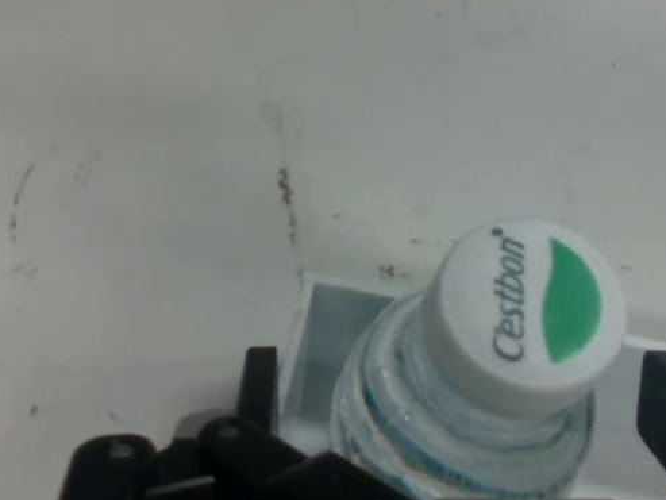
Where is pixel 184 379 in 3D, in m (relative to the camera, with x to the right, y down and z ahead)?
(-0.059, 0.051, 0.326)

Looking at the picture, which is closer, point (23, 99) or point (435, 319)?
point (435, 319)

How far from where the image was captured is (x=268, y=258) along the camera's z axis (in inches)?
13.84

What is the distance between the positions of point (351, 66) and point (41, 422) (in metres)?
0.216

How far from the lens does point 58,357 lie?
0.329m

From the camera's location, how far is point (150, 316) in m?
0.338

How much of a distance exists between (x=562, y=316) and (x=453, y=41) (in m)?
0.300

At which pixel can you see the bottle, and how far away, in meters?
(534, 307), 0.136 meters

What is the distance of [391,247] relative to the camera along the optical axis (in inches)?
14.00

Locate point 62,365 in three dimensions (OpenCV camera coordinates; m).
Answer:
(-0.108, 0.046, 0.327)

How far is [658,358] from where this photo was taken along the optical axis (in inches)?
6.66

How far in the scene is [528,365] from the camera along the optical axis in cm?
13.2

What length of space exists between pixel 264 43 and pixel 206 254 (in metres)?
0.121

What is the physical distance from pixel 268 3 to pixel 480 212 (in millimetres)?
158

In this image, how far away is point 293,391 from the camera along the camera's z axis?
0.292 meters

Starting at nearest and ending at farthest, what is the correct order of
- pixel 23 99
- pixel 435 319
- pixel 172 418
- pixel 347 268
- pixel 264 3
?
pixel 435 319, pixel 172 418, pixel 347 268, pixel 23 99, pixel 264 3

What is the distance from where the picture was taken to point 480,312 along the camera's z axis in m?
0.136

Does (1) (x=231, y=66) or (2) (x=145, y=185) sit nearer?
(2) (x=145, y=185)
